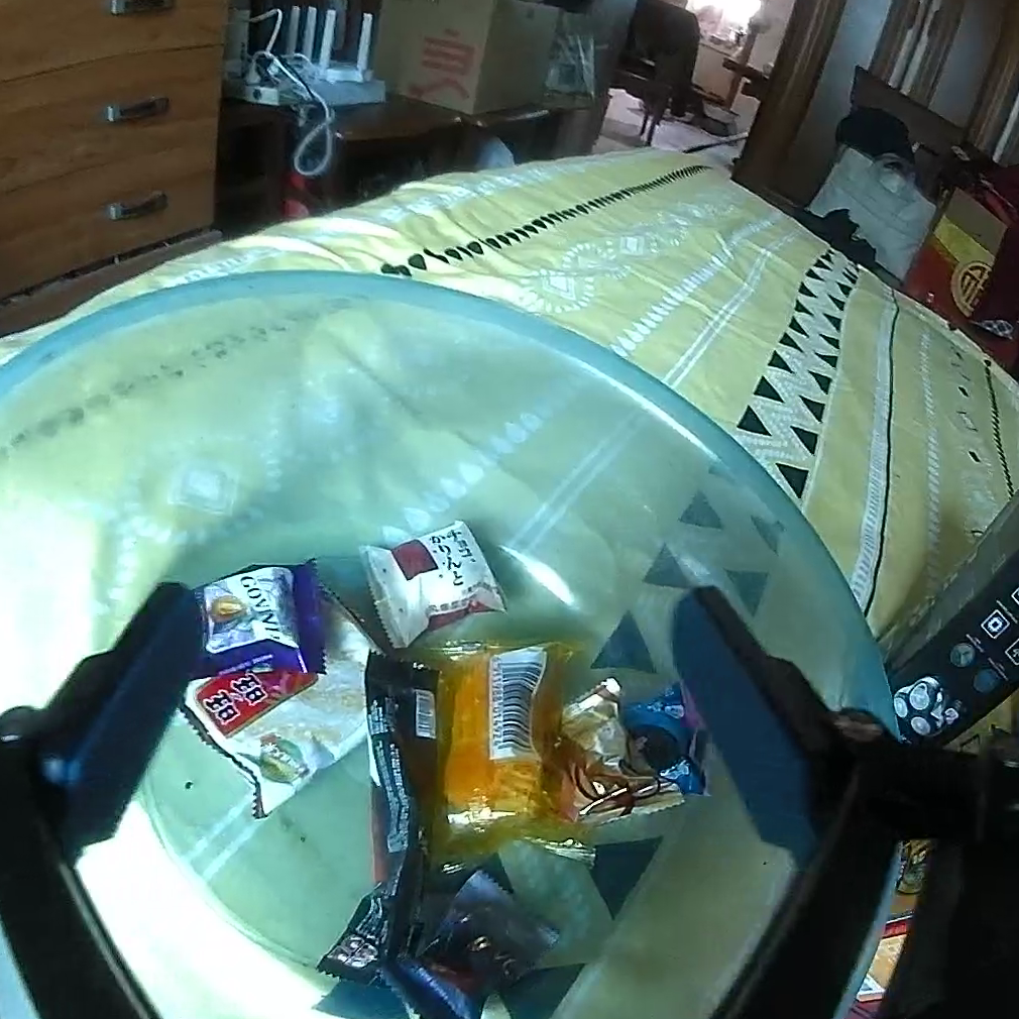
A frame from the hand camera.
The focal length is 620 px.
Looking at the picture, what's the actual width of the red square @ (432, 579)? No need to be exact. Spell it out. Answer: Six centimetres.
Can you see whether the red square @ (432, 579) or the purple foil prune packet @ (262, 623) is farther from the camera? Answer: The red square.
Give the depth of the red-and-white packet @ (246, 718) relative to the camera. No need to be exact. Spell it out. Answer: Twenty-one centimetres.
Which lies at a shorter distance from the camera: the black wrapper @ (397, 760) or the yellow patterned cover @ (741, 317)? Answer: The black wrapper.
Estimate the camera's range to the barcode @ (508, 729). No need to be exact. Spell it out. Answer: Twenty-two centimetres.
